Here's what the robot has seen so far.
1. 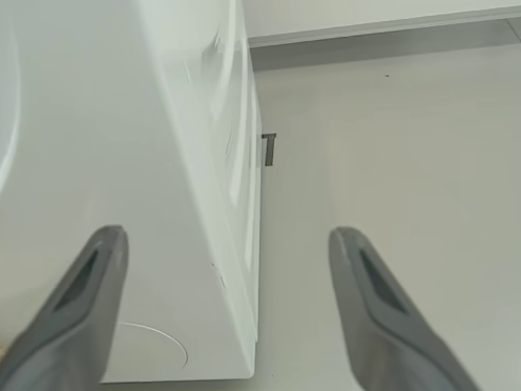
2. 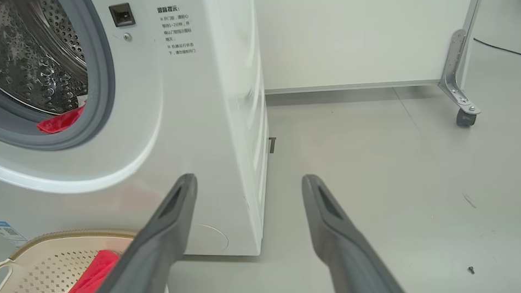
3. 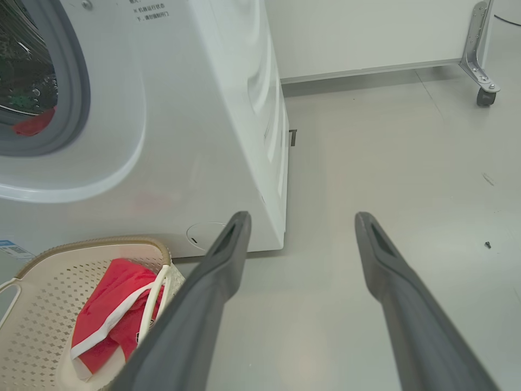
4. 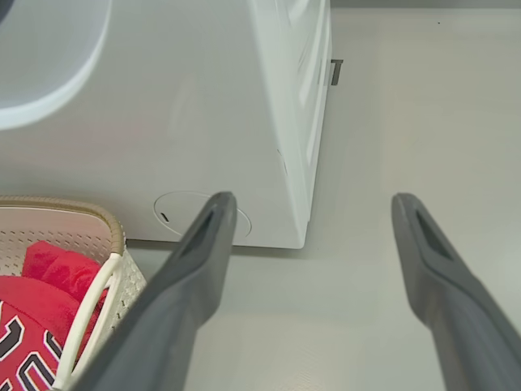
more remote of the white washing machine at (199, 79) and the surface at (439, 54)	surface at (439, 54)
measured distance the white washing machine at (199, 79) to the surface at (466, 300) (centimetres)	23
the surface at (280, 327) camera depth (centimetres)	41
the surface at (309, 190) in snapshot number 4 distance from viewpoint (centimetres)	46
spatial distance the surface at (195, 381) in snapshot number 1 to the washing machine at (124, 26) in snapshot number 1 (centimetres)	35
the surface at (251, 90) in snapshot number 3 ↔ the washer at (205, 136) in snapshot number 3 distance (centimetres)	11
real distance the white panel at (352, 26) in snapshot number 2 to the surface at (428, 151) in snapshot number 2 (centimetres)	37
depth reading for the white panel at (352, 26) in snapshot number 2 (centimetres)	74
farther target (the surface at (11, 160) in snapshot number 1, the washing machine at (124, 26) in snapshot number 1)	surface at (11, 160) in snapshot number 1
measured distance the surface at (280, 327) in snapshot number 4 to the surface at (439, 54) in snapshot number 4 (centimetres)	52
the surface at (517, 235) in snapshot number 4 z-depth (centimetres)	43
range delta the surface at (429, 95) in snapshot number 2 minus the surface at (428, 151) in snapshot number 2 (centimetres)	20
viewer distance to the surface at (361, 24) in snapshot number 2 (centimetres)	73
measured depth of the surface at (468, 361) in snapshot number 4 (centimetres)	6
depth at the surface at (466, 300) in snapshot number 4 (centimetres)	7
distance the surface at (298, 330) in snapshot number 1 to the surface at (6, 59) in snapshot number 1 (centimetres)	37
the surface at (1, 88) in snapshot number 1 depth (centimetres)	25
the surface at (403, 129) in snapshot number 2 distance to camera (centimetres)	76
